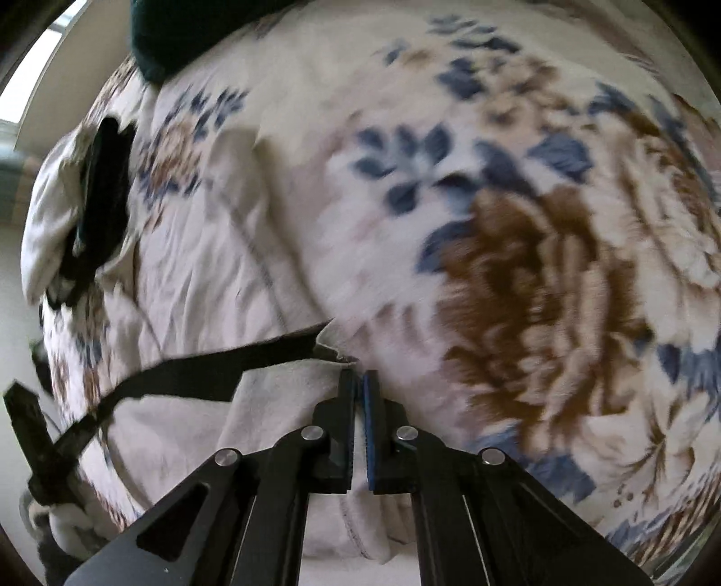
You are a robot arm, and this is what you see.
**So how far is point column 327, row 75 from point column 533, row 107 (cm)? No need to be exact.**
17 cm

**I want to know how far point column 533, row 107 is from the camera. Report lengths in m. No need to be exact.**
0.13 m

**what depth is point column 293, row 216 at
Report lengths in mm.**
178 mm

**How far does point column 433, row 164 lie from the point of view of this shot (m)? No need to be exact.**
0.15 m

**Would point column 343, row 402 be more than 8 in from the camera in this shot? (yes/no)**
No

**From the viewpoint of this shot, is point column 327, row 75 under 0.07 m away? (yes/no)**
No

